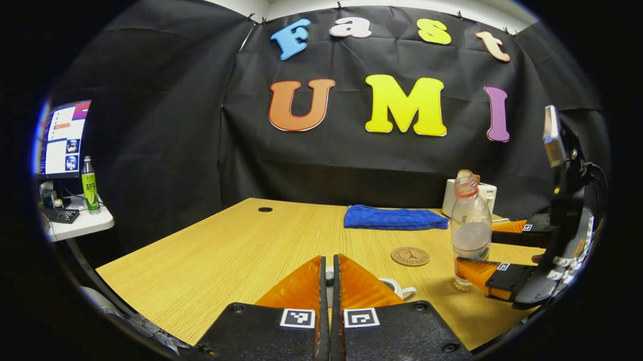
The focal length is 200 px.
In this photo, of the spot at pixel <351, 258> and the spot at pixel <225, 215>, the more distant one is the spot at pixel <225, 215>.
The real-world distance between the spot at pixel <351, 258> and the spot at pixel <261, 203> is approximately 53 cm.
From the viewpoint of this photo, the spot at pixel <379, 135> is 74 cm away.
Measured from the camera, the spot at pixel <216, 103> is 82 cm away.
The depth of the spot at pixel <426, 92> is 66 cm.
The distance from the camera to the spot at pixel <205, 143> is 81 cm.
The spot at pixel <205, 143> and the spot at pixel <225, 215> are 47 cm apart.
